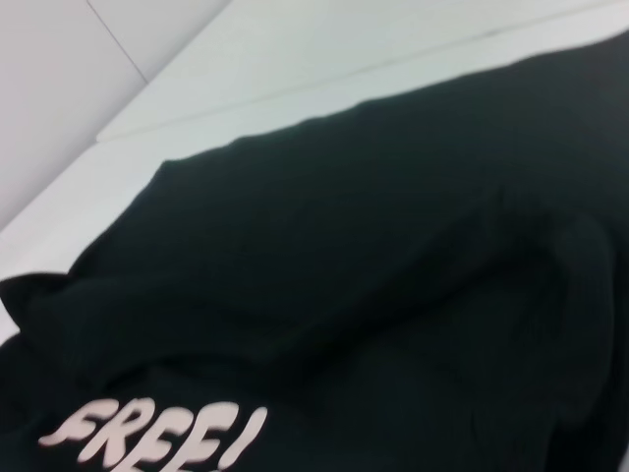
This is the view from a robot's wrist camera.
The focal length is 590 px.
[INFO] viewer distance to the point at (55, 149) (centimeters): 97.3
[INFO] camera-to-point at (37, 246) distance (centimeters): 75.4
[INFO] the point at (182, 116) distance from lens (centimeters): 84.7
[INFO] camera-to-point at (93, 88) distance (centimeters): 102.3
[INFO] dist the point at (93, 88) to the point at (456, 19) (centimeters): 67.1
[INFO] farther from lens, the point at (456, 19) or the point at (523, 41): point at (456, 19)
[INFO] the point at (55, 149) → the point at (182, 116) length (centimeters): 26.6
